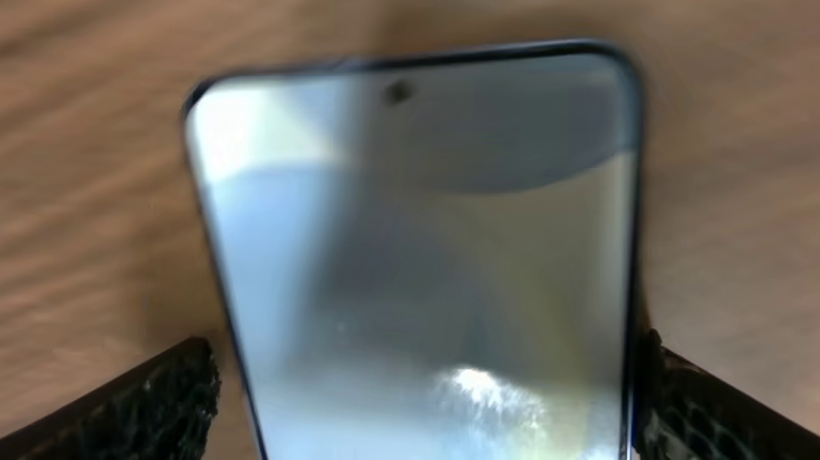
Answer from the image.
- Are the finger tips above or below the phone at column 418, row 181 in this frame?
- below
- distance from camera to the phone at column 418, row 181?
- 0.085 m
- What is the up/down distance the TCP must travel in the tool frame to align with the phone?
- up by 0.037 m
